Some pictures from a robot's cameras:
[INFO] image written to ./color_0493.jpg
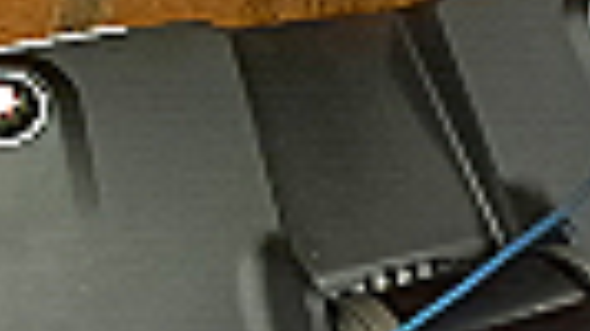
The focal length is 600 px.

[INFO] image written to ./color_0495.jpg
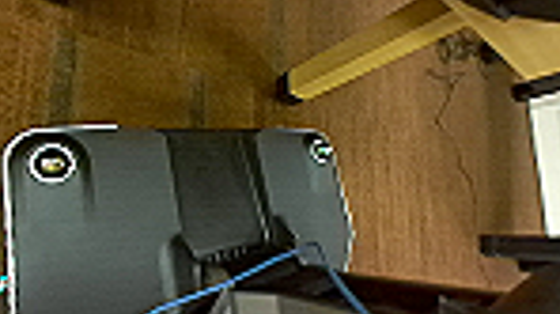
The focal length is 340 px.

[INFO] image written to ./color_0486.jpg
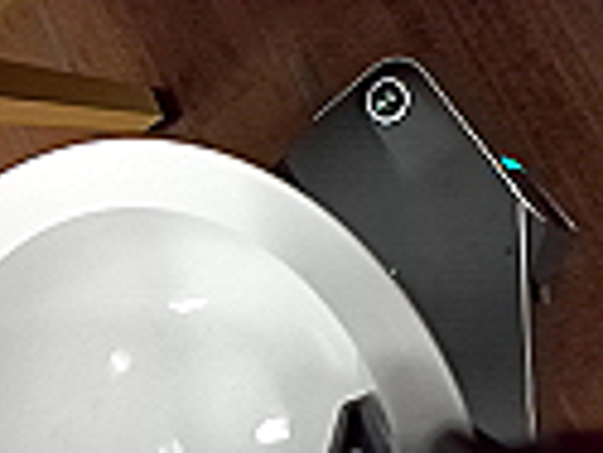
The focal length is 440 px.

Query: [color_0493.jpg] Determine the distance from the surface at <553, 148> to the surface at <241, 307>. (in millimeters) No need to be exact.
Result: 309 millimetres.
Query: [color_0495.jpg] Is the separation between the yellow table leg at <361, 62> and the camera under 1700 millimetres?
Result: Yep.
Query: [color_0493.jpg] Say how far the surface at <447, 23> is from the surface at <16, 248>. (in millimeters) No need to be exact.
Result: 391 millimetres.
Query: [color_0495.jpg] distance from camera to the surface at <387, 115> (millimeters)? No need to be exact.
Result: 1547 millimetres.
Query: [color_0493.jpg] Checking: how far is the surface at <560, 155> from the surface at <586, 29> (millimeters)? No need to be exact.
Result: 134 millimetres.
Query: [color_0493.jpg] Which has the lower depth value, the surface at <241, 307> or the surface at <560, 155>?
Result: The surface at <241, 307>.
